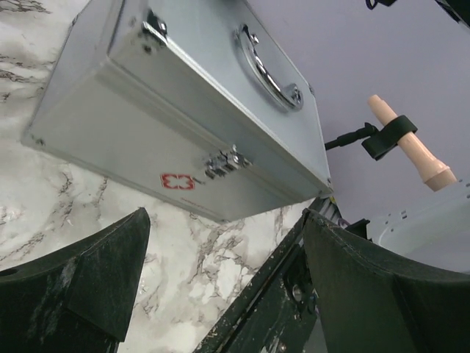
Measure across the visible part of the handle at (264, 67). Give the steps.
Actual size ~ 9.6 cm
Opposite edges: (235, 32), (299, 109)
Size in the image = sqrt((299 - 235)**2 + (109 - 32)**2) = 100 px
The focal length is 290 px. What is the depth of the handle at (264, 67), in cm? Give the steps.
Depth = focal length * actual size / size in the image = 290 * 9.6 / 100 = 27.8 cm
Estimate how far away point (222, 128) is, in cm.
22.1
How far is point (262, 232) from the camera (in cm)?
47.9
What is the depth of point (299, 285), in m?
0.505
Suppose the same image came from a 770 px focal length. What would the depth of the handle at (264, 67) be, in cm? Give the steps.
Depth = focal length * actual size / size in the image = 770 * 9.6 / 100 = 73.9 cm
